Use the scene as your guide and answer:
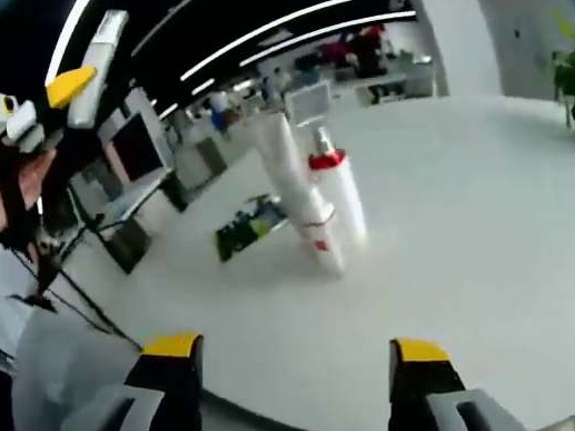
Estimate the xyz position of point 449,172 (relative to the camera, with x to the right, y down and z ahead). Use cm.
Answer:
(29.0, -8.2, 34.6)

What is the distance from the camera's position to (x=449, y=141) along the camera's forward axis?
438mm

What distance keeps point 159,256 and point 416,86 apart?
7.377ft

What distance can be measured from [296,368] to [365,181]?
1.131ft

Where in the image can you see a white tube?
[296, 182]

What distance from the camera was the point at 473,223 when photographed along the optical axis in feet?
0.78

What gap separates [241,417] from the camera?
0.537ft

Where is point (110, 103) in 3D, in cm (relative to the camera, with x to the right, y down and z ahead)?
(-57.0, -37.7, 54.1)

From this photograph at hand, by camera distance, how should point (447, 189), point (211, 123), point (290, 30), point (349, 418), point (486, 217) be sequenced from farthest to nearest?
point (290, 30), point (211, 123), point (447, 189), point (486, 217), point (349, 418)

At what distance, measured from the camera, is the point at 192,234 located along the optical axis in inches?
20.95

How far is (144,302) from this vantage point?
1.249 ft

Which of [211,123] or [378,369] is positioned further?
[211,123]

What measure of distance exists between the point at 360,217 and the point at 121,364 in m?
0.41

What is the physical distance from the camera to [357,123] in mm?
781

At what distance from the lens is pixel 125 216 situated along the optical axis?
556 millimetres

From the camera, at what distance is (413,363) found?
68 mm

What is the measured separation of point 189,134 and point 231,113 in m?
0.85

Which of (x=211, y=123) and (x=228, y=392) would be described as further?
(x=211, y=123)
